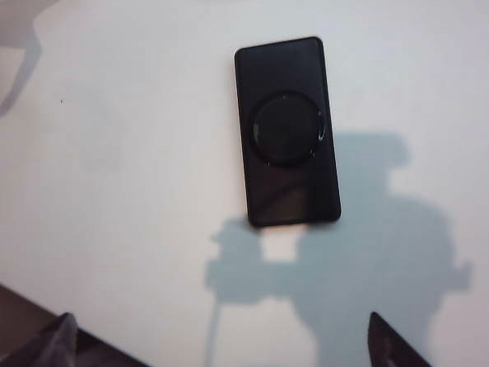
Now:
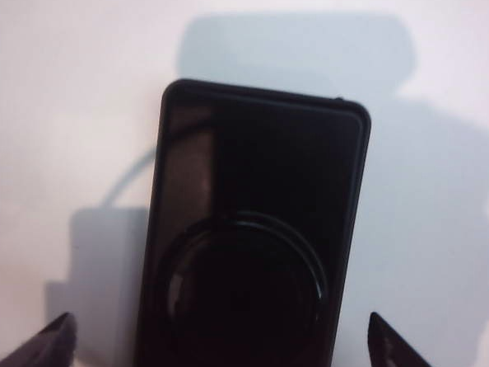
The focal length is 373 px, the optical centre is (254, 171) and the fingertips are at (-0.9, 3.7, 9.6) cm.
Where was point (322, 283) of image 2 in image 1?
[319, 109]
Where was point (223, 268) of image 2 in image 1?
[274, 115]
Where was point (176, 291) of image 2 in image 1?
[257, 131]
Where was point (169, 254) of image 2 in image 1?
[250, 116]
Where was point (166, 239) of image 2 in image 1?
[248, 110]
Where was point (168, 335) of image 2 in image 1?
[257, 151]
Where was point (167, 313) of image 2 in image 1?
[255, 141]
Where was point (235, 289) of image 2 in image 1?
[282, 122]
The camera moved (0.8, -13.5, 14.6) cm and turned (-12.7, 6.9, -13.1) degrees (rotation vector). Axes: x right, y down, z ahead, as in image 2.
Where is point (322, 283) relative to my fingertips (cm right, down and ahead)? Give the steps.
Match in image 1: (319, 109)
Lens distortion: small
Corrected for the turn = (319, 109) rotated by (12.7, -6.9, 13.1) degrees = (299, 34)
Disparity in y = 34 - 283 = -249 px
Pixels from centre = 34 - 171 = -137 px
Depth = (focal length * move down - pixels from centre * move ahead) / disparity = (373 * (-13.5) - (-137) * 14.6) / (-249) = (-5035.5 - (-2000.2)) / (-249) = -3035.3 / (-249) = 12.2 cm
Right of the camera = (x - centre x) * depth / focal length = (322 - 254) * 12.2 / 373 = 2.2 cm
Down from the camera = (y - centre y) * depth / focal length = (283 - 171) * 12.2 / 373 = 3.7 cm
From the fingertips = (right, down, depth) - fingertips = (2.2, 3.7, 12.2) - (-0.9, 3.7, 9.6) = (3.1, 0.0, 2.6) cm
Between the fingers? no
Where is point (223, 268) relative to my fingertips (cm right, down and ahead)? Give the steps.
Match in image 1: (274, 115)
Lens distortion: small
Corrected for the turn = (274, 115) rotated by (12.7, -6.9, 13.1) degrees = (252, 28)
Disparity in y = 28 - 268 = -240 px
Pixels from centre = 28 - 171 = -143 px
Depth = (focal length * move down - pixels from centre * move ahead) / disparity = (373 * (-13.5) - (-143) * 14.6) / (-240) = (-5035.5 - (-2087.8)) / (-240) = -2947.7 / (-240) = 12.3 cm
Right of the camera = (x - centre x) * depth / focal length = (223 - 254) * 12.3 / 373 = -1.0 cm
Down from the camera = (y - centre y) * depth / focal length = (268 - 171) * 12.3 / 373 = 3.2 cm
From the fingertips = (right, down, depth) - fingertips = (-1.0, 3.2, 12.3) - (-0.9, 3.7, 9.6) = (-0.1, -0.5, 2.7) cm
Between the fingers? no
